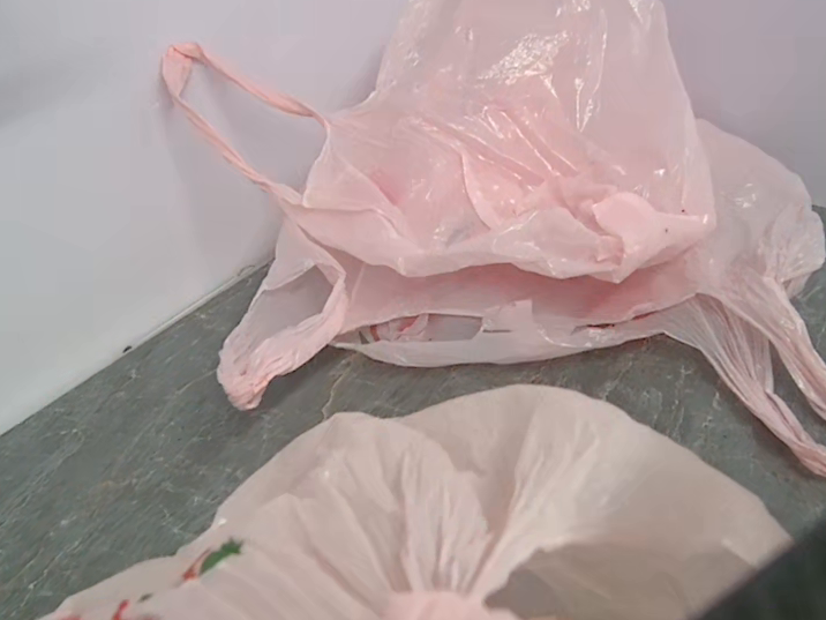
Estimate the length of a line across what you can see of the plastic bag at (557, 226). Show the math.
Physical size ~ 37.7 cm
Opposite edges: (252, 302), (787, 170)
Size in the image = sqrt((787 - 252)**2 + (302 - 170)**2) = 551 px
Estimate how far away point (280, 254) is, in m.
0.528
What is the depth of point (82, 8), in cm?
52.4
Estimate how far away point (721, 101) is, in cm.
68.2
